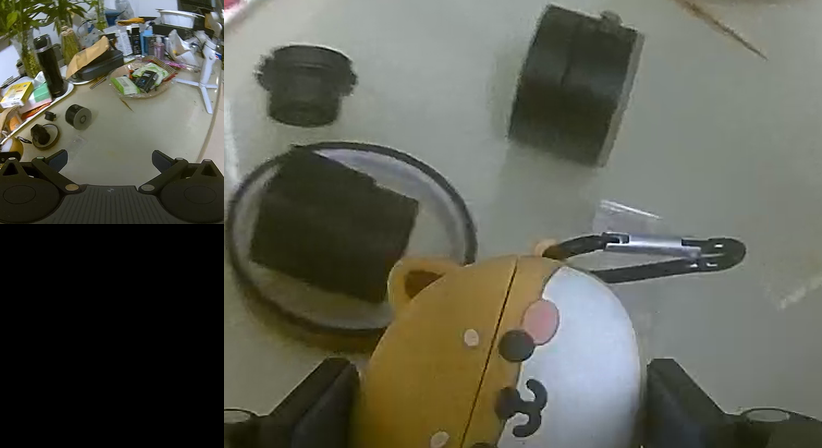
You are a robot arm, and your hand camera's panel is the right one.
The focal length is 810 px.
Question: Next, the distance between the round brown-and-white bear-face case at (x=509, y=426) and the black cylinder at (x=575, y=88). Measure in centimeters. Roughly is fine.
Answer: 20 centimeters

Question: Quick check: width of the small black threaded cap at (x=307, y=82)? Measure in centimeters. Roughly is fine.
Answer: 4 centimeters

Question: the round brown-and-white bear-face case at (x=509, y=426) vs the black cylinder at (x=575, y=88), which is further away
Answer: The black cylinder

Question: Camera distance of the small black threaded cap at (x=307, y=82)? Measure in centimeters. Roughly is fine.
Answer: 30 centimeters

